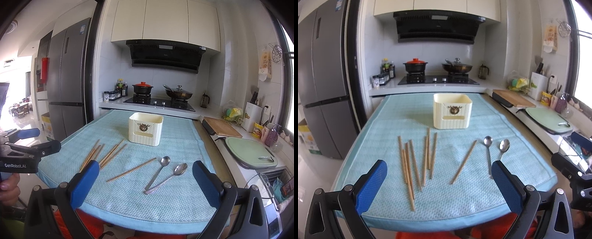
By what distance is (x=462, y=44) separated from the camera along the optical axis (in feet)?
4.442

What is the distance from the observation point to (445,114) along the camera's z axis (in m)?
0.522

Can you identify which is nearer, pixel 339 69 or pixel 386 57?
pixel 339 69

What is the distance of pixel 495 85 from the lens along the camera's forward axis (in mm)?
1194

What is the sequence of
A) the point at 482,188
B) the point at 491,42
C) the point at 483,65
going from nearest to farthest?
the point at 482,188
the point at 491,42
the point at 483,65

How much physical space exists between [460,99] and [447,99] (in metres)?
0.064

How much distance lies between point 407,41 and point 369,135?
4.124 feet

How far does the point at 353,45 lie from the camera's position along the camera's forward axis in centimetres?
62.0

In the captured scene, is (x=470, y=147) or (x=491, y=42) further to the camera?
(x=491, y=42)

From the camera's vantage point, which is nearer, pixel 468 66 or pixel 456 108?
pixel 456 108

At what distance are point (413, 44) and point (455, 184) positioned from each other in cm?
149.1

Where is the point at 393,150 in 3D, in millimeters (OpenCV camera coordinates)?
(-187, 113, 420)

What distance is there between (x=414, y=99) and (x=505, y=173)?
860mm

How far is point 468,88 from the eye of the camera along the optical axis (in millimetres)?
1036

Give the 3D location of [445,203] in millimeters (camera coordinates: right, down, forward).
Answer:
(4, 206, 260)

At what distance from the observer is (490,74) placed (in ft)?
4.460

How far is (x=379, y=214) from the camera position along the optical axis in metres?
0.207

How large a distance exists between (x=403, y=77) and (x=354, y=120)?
2.376ft

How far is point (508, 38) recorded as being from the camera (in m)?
0.927

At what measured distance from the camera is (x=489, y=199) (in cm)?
26.9

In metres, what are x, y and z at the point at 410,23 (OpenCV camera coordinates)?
(-0.338, -1.005, 0.974)

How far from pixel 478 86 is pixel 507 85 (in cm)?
36.5

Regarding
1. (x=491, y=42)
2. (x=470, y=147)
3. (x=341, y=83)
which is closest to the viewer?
(x=470, y=147)
